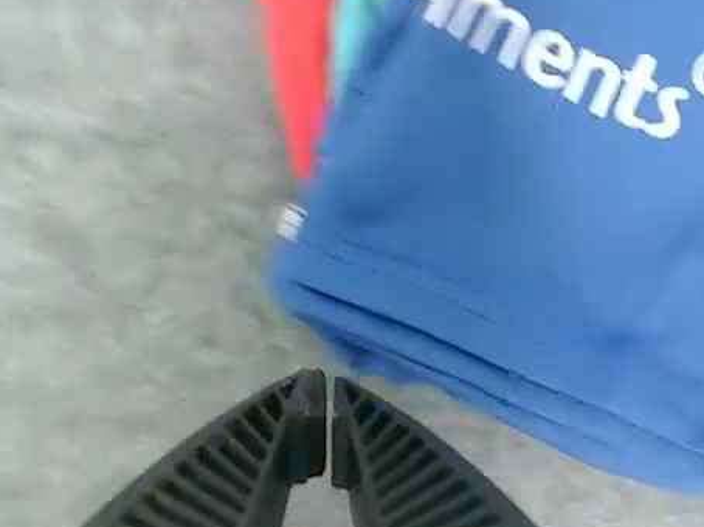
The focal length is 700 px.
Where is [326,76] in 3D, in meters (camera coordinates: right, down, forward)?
(-0.008, -0.059, 0.221)

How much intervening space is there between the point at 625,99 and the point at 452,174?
5.4 cm

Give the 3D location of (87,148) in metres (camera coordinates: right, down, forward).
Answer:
(-0.083, -0.036, 0.225)

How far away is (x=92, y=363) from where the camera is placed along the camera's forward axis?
0.220 meters

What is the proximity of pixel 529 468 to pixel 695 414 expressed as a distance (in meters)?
0.063

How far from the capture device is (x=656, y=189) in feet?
0.643

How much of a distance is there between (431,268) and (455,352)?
2.4 cm

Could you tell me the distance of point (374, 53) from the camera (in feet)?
0.659

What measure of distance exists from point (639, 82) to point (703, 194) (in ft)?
0.120

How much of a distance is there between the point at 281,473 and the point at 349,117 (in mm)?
116

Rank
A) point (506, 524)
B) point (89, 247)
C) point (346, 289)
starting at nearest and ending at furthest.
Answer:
point (506, 524) → point (346, 289) → point (89, 247)

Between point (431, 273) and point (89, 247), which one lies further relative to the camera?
point (89, 247)

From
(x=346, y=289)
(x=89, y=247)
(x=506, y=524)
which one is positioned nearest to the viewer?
(x=506, y=524)

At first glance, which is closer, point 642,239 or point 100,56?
point 642,239

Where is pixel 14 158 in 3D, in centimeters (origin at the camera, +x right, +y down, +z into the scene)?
(-10.4, -3.2, 22.2)

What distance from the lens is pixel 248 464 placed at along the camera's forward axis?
0.107m

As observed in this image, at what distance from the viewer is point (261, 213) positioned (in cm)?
23.2

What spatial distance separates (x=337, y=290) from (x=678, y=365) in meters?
0.100

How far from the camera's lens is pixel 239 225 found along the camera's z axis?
0.758 feet

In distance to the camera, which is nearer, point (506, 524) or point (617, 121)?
point (506, 524)

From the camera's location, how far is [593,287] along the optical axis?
0.635ft

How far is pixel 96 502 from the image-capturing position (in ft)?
0.708

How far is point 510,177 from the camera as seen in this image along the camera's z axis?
193mm
